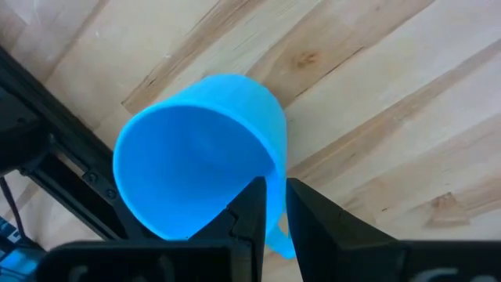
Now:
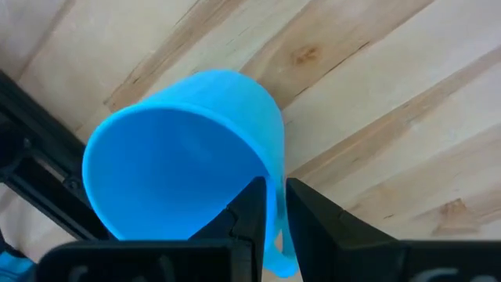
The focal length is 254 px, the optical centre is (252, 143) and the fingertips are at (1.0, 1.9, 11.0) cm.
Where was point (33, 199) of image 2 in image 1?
[54, 192]
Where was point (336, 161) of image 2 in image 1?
[333, 157]
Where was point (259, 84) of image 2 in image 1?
[263, 86]
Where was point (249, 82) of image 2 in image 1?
[254, 84]
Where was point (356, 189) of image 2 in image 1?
[353, 184]
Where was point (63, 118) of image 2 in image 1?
[83, 117]
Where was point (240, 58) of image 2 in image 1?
[246, 62]
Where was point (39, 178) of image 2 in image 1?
[60, 173]
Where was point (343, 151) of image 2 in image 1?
[340, 148]
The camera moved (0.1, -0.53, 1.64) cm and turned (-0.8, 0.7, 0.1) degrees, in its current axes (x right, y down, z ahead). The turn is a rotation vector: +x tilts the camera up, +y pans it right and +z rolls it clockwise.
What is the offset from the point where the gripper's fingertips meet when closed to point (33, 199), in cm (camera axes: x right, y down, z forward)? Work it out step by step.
Match in image 1: (54, 192)
Lens distortion: small
Without the rotation = (54, 192) rotated by (0.8, -0.7, -0.1) degrees = (50, 189)
Shift in x = 50 - 33 = 17 px
Pixels from centre = 50 - 252 = -202 px
Depth = (focal length * move right - pixels from centre * move ahead) / shift = (254 * 0.1 - (-202) * 1.64) / 17 = (25.4 - (-331.28)) / 17 = 356.68 / 17 = 21.0 cm
Right of the camera: about -18.4 cm
Down from the camera: about 4.6 cm
From the fingertips = (right, down, depth) - fingertips = (-18.4, 4.6, 21.0) - (1.0, 1.9, 11.0) = (-19.4, 2.7, 10.0) cm
Would closing now pinch that exact spot? no
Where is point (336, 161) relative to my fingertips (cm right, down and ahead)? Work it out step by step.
Match in image 1: (333, 157)
Lens distortion: small
Without the rotation = (333, 157) rotated by (0.8, -0.7, -0.1) degrees = (330, 153)
Shift in y = 153 - 161 = -8 px, too small to triangulate
Depth by eye: about 18.8 cm
Right of the camera = (x - centre x) * depth / focal length = (336 - 252) * 18.8 / 254 = 6.2 cm
Down from the camera = (y - centre y) * depth / focal length = (161 - 143) * 18.8 / 254 = 1.3 cm
From the fingertips = (right, down, depth) - fingertips = (6.2, 1.3, 18.8) - (1.0, 1.9, 11.0) = (5.2, -0.6, 7.8) cm
Would closing now pinch that exact spot? no
